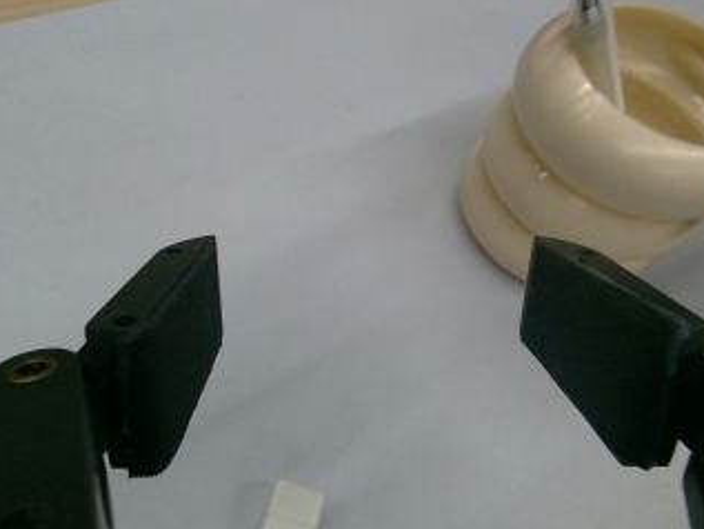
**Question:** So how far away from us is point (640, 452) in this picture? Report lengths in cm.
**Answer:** 7.8

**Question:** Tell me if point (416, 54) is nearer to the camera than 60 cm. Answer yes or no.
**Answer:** Yes

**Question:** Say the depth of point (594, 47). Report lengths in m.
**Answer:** 0.175

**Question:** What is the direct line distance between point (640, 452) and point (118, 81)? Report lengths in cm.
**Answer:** 29.6

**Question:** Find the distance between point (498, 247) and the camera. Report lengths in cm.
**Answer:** 22.9

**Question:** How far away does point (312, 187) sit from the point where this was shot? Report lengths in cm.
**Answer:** 25.3

